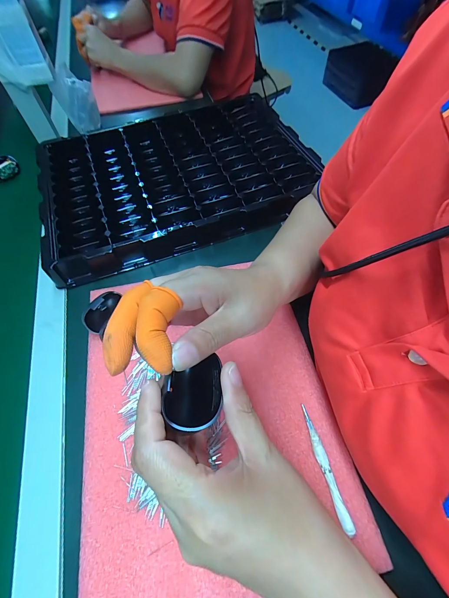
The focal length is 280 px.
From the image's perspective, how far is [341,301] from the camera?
22.3cm

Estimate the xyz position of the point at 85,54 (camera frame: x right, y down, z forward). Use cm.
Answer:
(-36.2, -64.0, 72.8)

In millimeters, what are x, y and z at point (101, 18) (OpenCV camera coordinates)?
(-321, -734, 731)

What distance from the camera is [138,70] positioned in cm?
68.0

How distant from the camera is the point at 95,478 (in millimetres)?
276

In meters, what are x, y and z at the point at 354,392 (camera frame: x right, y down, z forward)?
(0.100, 0.072, 0.214)

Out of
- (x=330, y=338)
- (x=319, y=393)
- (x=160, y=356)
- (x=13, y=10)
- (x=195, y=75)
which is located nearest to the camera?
(x=160, y=356)

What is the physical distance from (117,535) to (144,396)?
0.19m

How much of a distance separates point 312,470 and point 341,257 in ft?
0.68

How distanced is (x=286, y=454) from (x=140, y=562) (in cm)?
15.8

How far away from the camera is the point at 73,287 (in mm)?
408

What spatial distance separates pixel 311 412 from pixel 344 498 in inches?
3.07

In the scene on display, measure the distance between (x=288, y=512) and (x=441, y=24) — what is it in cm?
29.7

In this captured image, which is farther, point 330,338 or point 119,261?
point 119,261

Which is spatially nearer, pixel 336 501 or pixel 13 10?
pixel 336 501

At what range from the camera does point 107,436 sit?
29.4 cm

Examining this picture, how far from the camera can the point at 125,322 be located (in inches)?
6.91

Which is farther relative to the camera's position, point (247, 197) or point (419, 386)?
point (247, 197)

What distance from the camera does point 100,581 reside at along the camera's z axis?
0.24m

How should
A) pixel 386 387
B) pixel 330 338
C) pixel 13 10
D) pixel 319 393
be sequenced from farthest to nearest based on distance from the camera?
pixel 13 10 → pixel 319 393 → pixel 330 338 → pixel 386 387

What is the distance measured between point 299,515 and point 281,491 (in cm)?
1.3

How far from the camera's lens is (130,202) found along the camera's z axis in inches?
19.79

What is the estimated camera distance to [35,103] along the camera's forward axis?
0.51 meters
